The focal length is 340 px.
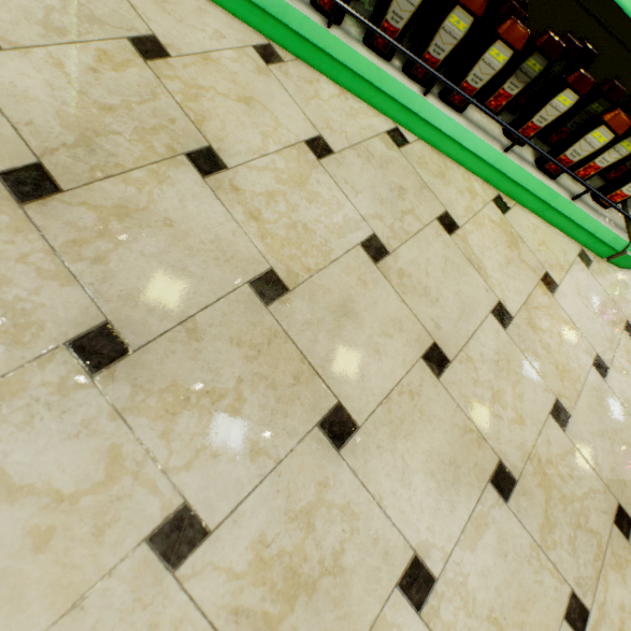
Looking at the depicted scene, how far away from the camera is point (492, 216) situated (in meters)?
1.60

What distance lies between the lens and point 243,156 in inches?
43.9

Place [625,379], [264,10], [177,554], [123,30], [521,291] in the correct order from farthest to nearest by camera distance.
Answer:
[625,379]
[521,291]
[264,10]
[123,30]
[177,554]

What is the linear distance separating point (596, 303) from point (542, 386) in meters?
0.74

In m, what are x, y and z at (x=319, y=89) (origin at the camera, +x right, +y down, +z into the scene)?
(0.02, -0.92, 1.38)

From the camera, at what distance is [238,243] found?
39.7 inches

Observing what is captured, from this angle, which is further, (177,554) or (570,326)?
(570,326)

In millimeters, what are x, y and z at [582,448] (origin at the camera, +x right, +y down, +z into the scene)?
(1046, 520, 1345)

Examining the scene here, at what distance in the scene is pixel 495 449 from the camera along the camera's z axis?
116 centimetres

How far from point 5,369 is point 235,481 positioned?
1.74 feet

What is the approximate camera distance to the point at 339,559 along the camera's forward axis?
857mm

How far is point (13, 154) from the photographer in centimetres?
84

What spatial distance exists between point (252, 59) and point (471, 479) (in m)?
1.66

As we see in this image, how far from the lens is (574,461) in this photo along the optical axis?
51.4 inches

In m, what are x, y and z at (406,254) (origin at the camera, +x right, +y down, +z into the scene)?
(0.35, -0.23, 1.28)

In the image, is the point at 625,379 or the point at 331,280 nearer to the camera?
the point at 331,280

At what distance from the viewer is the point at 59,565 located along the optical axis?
0.66 metres

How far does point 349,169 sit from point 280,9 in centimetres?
63

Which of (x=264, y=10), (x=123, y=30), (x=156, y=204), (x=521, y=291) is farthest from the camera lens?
(x=521, y=291)

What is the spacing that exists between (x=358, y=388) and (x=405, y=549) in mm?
433

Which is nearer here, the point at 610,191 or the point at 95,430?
the point at 95,430

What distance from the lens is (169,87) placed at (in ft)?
3.54

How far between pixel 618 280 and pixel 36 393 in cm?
262
